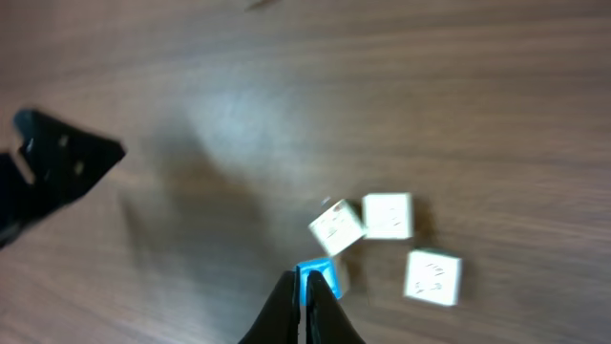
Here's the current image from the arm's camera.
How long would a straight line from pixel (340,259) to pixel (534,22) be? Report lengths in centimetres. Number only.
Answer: 22.2
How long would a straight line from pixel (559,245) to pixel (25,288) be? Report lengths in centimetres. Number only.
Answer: 56.4
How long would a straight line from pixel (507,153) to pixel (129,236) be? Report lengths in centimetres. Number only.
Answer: 36.2
